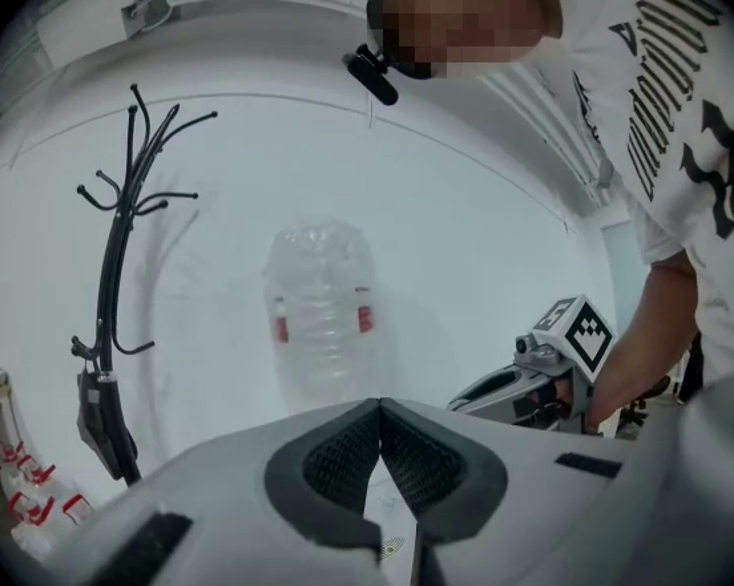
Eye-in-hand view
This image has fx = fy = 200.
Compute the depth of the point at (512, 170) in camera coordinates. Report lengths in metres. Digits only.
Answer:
1.410
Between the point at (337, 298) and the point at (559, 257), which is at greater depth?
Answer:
point at (559, 257)
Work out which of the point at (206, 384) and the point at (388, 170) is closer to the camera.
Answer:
point at (206, 384)
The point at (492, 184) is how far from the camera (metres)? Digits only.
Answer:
1.213
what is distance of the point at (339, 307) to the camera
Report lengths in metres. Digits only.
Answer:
0.404
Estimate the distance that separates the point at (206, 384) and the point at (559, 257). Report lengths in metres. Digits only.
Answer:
2.863
